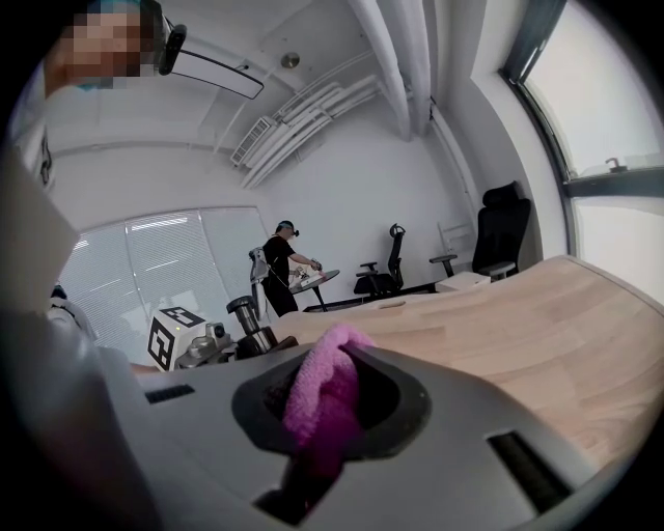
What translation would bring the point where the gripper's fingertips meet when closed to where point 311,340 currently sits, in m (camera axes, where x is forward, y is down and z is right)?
(0.413, 0.208, -0.077)

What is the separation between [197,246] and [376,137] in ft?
9.41

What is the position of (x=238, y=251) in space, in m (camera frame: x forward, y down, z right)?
(2.278, -0.243, -1.565)

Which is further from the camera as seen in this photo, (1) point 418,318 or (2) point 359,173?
(2) point 359,173

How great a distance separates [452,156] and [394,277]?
57.19 inches

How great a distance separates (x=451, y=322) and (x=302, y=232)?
260.1 centimetres

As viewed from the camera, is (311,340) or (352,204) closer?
(311,340)

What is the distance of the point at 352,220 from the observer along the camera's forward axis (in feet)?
7.26

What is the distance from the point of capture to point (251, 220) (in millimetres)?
2578

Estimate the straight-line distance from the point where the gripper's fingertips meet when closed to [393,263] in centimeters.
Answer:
178.1

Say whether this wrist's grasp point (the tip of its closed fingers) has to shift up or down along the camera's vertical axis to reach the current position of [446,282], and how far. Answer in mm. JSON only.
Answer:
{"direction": "down", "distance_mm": 56}

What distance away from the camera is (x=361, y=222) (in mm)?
2160

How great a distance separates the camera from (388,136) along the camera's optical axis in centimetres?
165.3

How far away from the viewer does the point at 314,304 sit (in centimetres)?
290.4

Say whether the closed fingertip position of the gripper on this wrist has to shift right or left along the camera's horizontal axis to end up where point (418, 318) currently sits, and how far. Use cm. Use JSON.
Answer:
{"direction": "right", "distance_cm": 24.0}

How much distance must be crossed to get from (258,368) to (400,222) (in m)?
2.14

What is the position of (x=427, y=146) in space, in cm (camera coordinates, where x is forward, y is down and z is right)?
(148.1, -147.2, 113.1)

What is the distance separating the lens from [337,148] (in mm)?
2009

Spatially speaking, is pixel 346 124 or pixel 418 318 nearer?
pixel 418 318

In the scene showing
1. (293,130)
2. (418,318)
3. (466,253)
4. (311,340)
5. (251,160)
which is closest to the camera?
(418,318)

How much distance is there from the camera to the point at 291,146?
197.2 centimetres

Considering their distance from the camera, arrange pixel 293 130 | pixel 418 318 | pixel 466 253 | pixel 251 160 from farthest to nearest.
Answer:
pixel 251 160, pixel 293 130, pixel 466 253, pixel 418 318

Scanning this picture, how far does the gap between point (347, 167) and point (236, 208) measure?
6.413 feet

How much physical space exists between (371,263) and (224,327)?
2264mm

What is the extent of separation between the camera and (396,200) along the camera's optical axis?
1.86 metres

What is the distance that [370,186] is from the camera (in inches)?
77.22

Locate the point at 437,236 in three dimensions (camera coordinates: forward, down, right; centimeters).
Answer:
(174.6, -37.1, 126.9)
